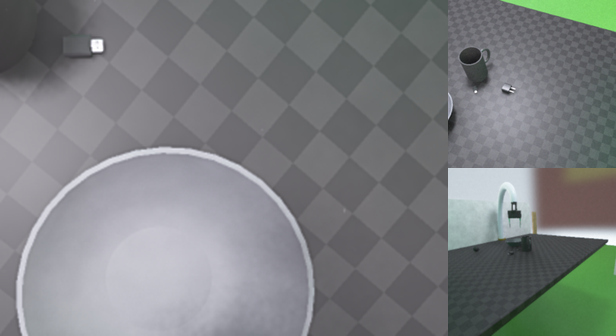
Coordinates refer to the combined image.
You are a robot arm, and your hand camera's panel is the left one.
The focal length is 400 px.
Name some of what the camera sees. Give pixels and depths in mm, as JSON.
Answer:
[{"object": "plug", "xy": [81, 46], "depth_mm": 256}, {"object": "bowl", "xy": [164, 292], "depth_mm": 266}]

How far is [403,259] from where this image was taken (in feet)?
1.037

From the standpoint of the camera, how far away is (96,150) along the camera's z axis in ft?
0.860

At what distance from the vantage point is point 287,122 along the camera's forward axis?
0.298m

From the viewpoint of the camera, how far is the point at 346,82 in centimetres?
30.9

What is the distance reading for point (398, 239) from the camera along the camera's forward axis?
31.6 centimetres

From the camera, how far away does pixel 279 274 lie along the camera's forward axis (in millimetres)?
258

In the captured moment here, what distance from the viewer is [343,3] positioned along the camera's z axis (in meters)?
0.311
